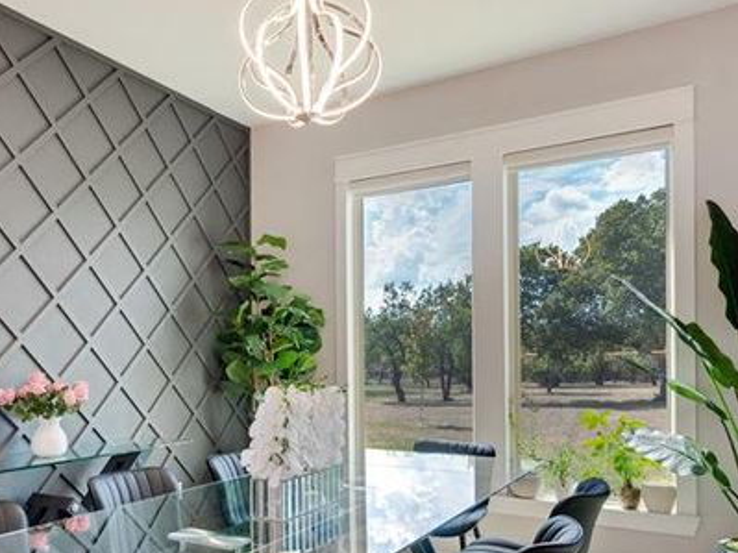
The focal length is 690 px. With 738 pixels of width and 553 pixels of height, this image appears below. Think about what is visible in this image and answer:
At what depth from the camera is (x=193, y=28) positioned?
3.75 meters

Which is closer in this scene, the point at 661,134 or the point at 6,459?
the point at 6,459

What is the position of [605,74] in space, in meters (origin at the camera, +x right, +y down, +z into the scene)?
(1.26, -1.07, 4.21)

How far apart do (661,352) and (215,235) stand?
2.91m

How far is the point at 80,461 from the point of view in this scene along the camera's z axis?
3.35 meters

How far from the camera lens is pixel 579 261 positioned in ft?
14.0

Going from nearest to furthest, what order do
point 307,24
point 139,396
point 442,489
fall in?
point 307,24, point 442,489, point 139,396

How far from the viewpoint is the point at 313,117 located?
2395 mm

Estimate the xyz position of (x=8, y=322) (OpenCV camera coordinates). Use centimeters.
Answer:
(-185, 24, 327)

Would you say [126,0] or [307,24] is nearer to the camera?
[307,24]

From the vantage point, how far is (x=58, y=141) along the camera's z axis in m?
3.66

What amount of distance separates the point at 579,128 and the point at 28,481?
11.8 feet

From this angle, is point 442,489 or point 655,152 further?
point 655,152

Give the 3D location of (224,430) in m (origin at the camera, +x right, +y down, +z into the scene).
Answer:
(-1.07, 1.13, 4.79)

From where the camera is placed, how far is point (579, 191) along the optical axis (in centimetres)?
431

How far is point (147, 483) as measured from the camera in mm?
2807

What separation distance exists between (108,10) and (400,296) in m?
2.49

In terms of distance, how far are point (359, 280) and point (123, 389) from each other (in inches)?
72.3

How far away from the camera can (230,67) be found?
4.24m

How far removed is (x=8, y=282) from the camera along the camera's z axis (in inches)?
130

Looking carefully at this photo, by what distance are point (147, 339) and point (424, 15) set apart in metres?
2.41

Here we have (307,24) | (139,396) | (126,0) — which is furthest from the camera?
(139,396)

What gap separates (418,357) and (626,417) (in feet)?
4.27
